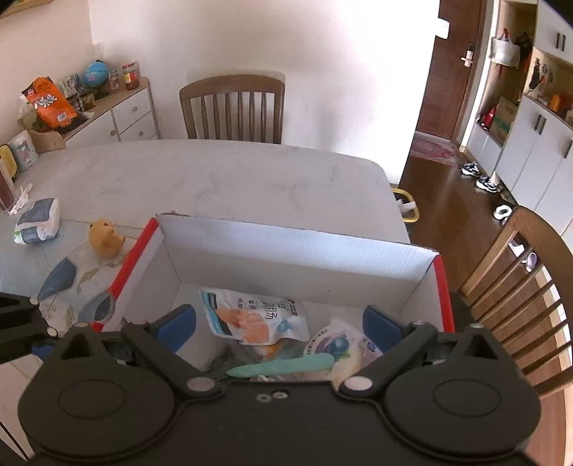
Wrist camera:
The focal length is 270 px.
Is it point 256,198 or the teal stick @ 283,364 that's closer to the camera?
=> The teal stick @ 283,364.
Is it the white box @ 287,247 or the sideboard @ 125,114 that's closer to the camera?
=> The white box.
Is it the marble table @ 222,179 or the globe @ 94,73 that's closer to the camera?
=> The marble table.
